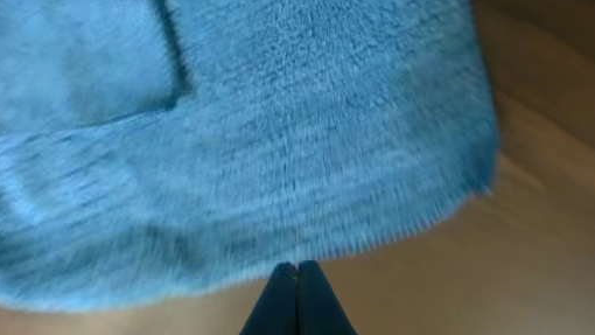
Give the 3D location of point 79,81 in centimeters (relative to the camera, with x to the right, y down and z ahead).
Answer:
(-9.2, -3.7, 15.7)

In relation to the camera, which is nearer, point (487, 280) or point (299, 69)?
point (299, 69)

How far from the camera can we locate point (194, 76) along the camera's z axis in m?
0.15

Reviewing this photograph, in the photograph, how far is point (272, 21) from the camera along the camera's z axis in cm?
14.0

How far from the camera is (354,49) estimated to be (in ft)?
0.47

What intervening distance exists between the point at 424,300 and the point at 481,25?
12.7 cm

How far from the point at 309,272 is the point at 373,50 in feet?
0.30

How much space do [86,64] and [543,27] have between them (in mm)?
177

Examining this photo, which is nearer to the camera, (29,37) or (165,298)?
(29,37)

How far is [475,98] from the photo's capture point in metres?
0.14

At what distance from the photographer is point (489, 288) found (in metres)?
0.18

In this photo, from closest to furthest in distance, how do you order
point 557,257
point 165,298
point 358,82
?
point 358,82
point 557,257
point 165,298

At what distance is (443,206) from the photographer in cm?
16.5

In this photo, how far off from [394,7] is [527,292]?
144mm

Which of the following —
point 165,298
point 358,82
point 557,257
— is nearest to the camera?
point 358,82

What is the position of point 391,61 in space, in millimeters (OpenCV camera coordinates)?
(36, -40, 142)

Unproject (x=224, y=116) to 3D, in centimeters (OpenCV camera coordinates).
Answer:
(-3.1, -2.2, 15.8)

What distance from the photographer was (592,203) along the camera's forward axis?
15.9 centimetres

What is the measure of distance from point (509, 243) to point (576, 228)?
0.03 metres

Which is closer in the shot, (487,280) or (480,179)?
(480,179)

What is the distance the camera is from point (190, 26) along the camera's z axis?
14.4cm

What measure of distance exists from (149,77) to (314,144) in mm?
73

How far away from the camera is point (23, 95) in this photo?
16.2 centimetres
